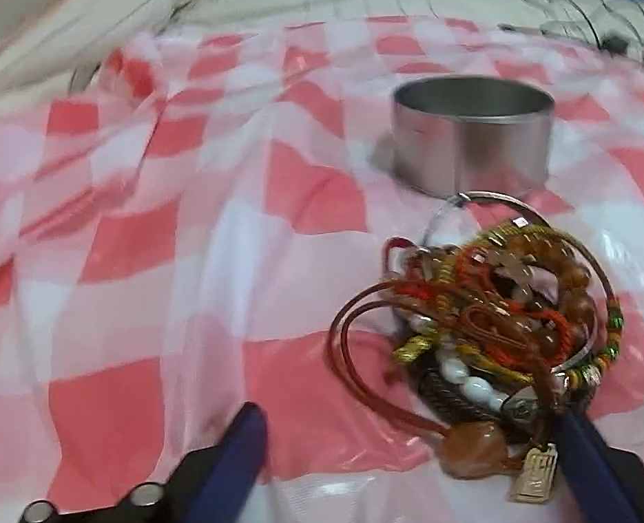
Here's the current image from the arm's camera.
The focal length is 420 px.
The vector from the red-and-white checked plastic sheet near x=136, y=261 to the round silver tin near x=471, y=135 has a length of 7 inches.
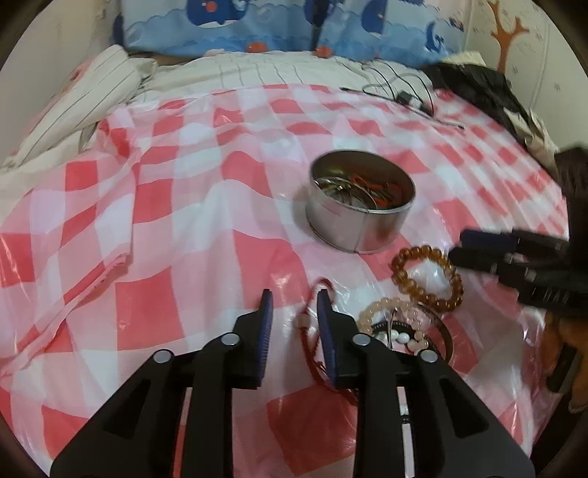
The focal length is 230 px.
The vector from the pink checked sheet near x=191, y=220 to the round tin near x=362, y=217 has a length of 5 inches.
